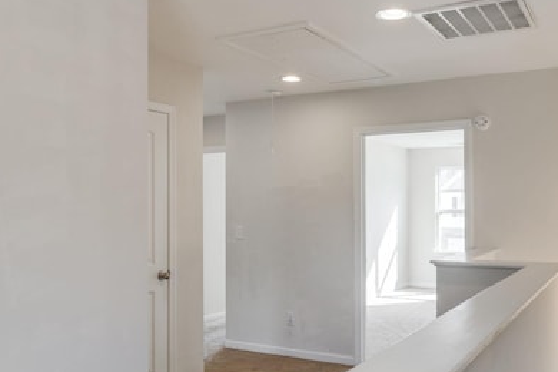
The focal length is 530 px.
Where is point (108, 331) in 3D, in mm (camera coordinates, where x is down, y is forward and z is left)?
(527, 1986, 610)

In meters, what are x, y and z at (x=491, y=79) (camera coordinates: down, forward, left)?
(-0.81, 3.97, -1.62)

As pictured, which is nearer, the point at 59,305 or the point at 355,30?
the point at 59,305

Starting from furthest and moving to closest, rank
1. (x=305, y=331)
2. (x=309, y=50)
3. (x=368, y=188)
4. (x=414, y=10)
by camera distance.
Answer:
(x=368, y=188), (x=305, y=331), (x=309, y=50), (x=414, y=10)

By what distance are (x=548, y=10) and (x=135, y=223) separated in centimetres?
226

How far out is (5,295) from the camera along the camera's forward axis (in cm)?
168

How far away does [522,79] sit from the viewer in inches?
151

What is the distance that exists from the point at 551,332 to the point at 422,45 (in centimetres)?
185

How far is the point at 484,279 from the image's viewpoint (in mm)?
2782

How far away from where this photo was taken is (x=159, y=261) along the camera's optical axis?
11.7ft

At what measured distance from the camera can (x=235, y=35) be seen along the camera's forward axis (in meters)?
3.17

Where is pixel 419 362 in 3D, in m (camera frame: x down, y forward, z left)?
(0.34, 0.98, -0.27)

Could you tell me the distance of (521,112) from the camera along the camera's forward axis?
3.84 metres

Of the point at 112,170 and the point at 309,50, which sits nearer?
the point at 112,170

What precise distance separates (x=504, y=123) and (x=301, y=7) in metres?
2.00

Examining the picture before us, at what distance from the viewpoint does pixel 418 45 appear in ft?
10.8

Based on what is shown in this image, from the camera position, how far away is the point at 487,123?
395 centimetres

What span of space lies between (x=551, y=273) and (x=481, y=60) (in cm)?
181

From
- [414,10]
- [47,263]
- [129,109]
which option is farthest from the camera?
[414,10]

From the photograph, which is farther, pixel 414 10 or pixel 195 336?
pixel 195 336

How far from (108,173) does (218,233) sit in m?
4.72

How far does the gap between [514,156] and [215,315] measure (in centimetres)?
411

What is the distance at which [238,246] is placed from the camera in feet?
16.7
